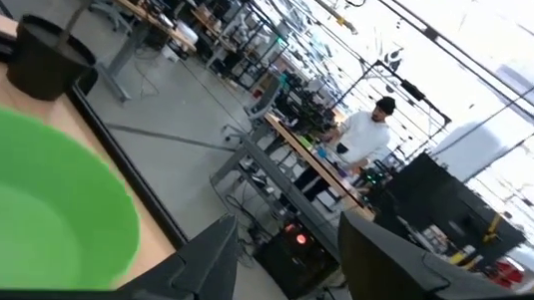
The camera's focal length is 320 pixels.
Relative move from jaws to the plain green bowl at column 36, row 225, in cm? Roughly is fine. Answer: That's 14 cm to the left, 4 cm down and 7 cm forward.
